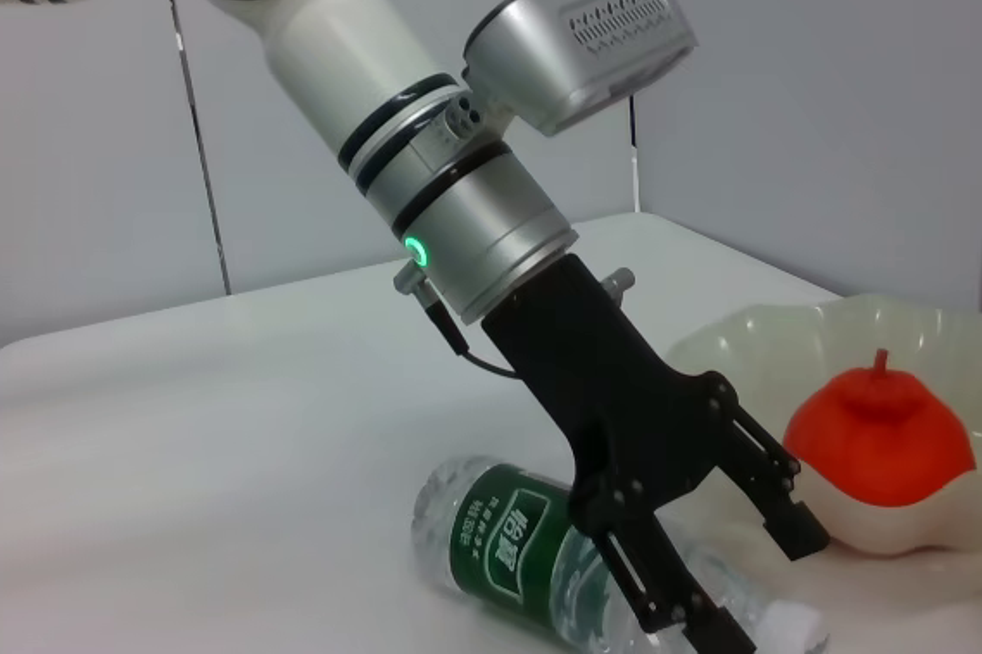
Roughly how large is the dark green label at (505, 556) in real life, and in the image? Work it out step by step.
True size ~ 5.7 cm
Endpoints: (497, 604), (520, 470)
Apparent size = sqrt((520 - 497)**2 + (604 - 470)**2) = 136 px
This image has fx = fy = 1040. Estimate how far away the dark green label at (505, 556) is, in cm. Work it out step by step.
Depth = focal length * true size / apparent size = 1040 * 5.7 / 136 = 43.6 cm
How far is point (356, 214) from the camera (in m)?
0.932
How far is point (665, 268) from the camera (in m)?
0.862
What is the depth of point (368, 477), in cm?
59.1
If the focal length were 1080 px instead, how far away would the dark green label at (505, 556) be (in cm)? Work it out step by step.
Depth = focal length * true size / apparent size = 1080 * 5.7 / 136 = 45.3 cm
